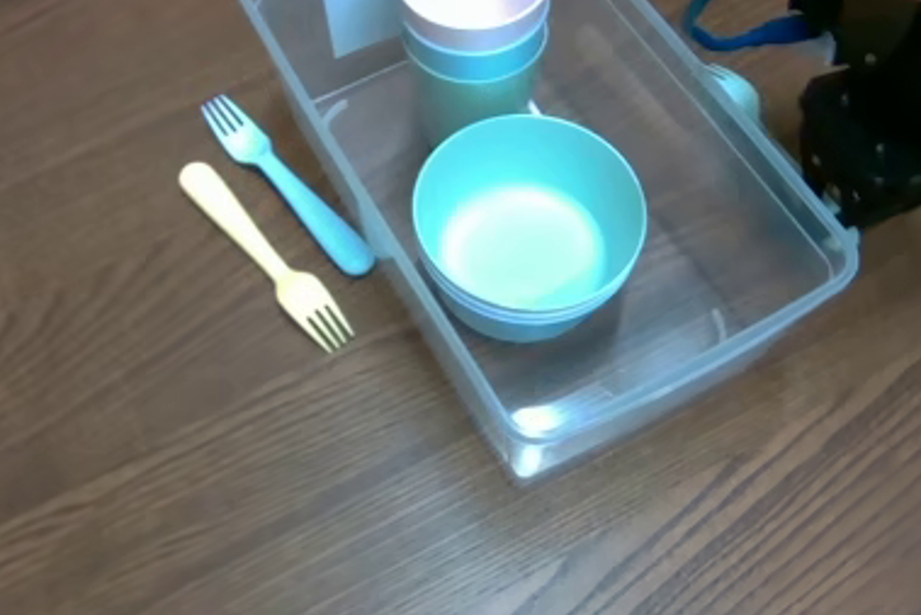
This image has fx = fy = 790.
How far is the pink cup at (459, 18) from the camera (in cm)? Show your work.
Actual size ≈ 6.8 cm
Edges: (404, 18), (543, 18)
Size in the image = 543 − 404 = 139 px
Depth = focal length × actual size / size in the image = 790 × 6.8 / 139 = 38.6 cm
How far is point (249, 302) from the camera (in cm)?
46.1
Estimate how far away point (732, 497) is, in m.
0.414
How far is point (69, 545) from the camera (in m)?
0.411
